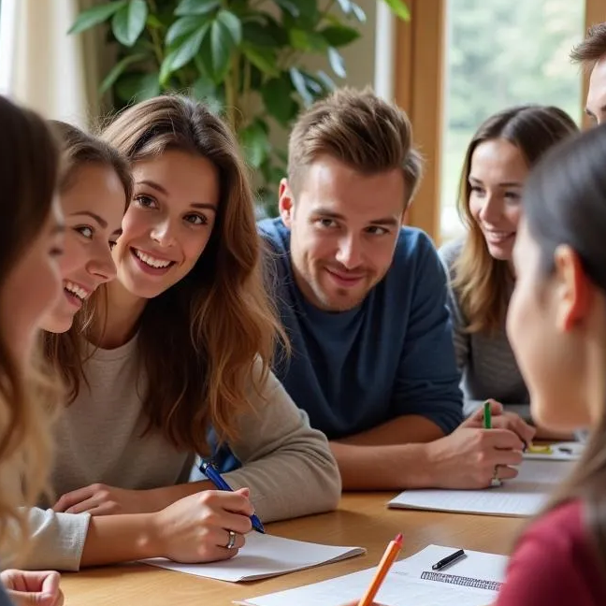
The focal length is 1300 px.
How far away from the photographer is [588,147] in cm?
91

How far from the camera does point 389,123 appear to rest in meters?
2.50

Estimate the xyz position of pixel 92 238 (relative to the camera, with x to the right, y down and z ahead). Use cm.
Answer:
(-31, -9, 189)

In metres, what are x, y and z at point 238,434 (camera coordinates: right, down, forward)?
(-0.11, 0.21, 2.12)

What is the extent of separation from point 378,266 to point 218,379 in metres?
0.59

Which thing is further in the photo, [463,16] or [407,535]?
[463,16]

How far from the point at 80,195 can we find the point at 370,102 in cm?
85

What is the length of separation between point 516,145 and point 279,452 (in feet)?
3.73

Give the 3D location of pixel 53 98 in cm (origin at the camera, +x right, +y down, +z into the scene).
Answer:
(-73, -60, 385)

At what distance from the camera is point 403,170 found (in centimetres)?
255

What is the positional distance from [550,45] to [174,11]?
1.46 m

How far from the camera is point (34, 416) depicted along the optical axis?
106 centimetres

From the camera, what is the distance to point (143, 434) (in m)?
2.08

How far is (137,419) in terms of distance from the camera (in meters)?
2.09

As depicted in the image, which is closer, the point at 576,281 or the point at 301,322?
the point at 576,281

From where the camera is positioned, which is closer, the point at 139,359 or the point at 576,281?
the point at 576,281

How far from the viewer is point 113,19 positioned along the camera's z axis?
12.7ft

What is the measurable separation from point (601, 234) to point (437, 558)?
979mm

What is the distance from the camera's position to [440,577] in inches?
66.1

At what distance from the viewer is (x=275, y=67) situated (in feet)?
13.0

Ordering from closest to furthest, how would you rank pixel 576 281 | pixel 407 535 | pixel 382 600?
1. pixel 576 281
2. pixel 382 600
3. pixel 407 535

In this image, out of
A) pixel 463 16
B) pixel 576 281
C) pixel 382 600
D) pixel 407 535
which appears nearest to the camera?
pixel 576 281

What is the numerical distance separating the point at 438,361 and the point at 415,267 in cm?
21
